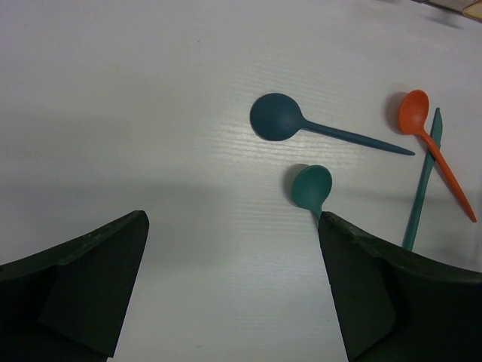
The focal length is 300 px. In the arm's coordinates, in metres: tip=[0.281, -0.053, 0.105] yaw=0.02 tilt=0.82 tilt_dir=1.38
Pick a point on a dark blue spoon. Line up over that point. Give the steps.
Dark blue spoon: pixel (276, 117)
Going straight down, the gripper lands at: (208, 192)
Gap right in the picture ≈ 0.060 m
Gap up in the picture ≈ 0.065 m
Picture right, in the arm's axes = (cos(yaw), sin(yaw)) = (cos(0.02), sin(0.02)) = (1.000, 0.020)
Picture up, in the arm's axes = (-sin(yaw), cos(yaw)) = (-0.020, 1.000)
Move = gap right × picture right + gap up × picture up = 0.060 × (1.000, 0.020) + 0.065 × (-0.020, 1.000) = (0.059, 0.066) m
Target = tip + move = (0.281, -0.053) + (0.059, 0.066) = (0.340, 0.013) m
Length of the move = √(0.059² + 0.066²) = 0.089 m
Already lined up (within 0.02 m)? 0.089 ≥ 0.02, so no
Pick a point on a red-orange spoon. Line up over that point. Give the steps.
Red-orange spoon: pixel (414, 108)
Going straight down, the gripper lands at: (208, 192)
Gap right in the picture ≈ 0.201 m
Gap up in the picture ≈ 0.077 m
Picture right, in the arm's axes = (cos(yaw), sin(yaw)) = (cos(0.02), sin(0.02)) = (1.000, 0.020)
Picture up, in the arm's axes = (-sin(yaw), cos(yaw)) = (-0.020, 1.000)
Move = gap right × picture right + gap up × picture up = 0.201 × (1.000, 0.020) + 0.077 × (-0.020, 1.000) = (0.199, 0.081) m
Target = tip + move = (0.281, -0.053) + (0.199, 0.081) = (0.480, 0.028) m
Length of the move = √(0.199² + 0.081²) = 0.215 m
Already lined up (within 0.02 m)? 0.215 ≥ 0.02, so no
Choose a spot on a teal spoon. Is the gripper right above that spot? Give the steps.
Teal spoon: pixel (312, 184)
Going straight down, the gripper lands at: (208, 192)
Gap right in the picture ≈ 0.094 m
Gap up in the picture ≈ 0.006 m
Picture right, in the arm's axes = (cos(yaw), sin(yaw)) = (cos(0.02), sin(0.02)) = (1.000, 0.020)
Picture up, in the arm's axes = (-sin(yaw), cos(yaw)) = (-0.020, 1.000)
Move = gap right × picture right + gap up × picture up = 0.094 × (1.000, 0.020) + 0.006 × (-0.020, 1.000) = (0.094, 0.008) m
Target = tip + move = (0.281, -0.053) + (0.094, 0.008) = (0.375, -0.045) m
Length of the move = √(0.094² + 0.008²) = 0.094 m
Lined up (within 0.02 m)? 0.094 ≥ 0.02, so no
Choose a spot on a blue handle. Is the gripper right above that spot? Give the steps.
Blue handle: pixel (337, 133)
Going straight down, the gripper lands at: (208, 192)
Gap right in the picture ≈ 0.122 m
Gap up in the picture ≈ 0.053 m
Picture right, in the arm's axes = (cos(yaw), sin(yaw)) = (cos(0.02), sin(0.02)) = (1.000, 0.020)
Picture up, in the arm's axes = (-sin(yaw), cos(yaw)) = (-0.020, 1.000)
Move = gap right × picture right + gap up × picture up = 0.122 × (1.000, 0.020) + 0.053 × (-0.020, 1.000) = (0.121, 0.055) m
Target = tip + move = (0.281, -0.053) + (0.121, 0.055) = (0.402, 0.002) m
Length of the move = √(0.121² + 0.055²) = 0.133 m
Lined up (within 0.02 m)? 0.133 ≥ 0.02, so no
